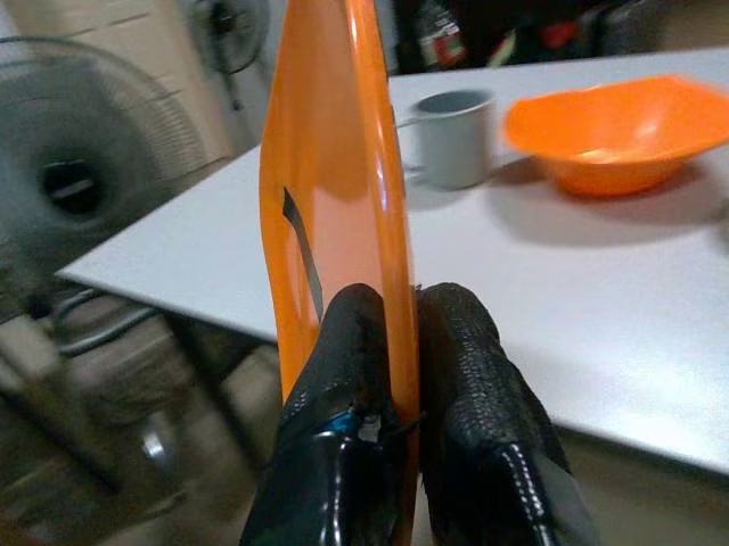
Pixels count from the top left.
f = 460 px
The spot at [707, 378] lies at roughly 252 millimetres from the camera.
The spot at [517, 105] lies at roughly 452 millimetres from the camera.
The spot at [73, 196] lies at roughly 852 millimetres from the camera.
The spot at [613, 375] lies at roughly 266 millimetres from the camera.
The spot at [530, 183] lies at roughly 478 millimetres from the camera.
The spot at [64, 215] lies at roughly 851 millimetres from the camera.
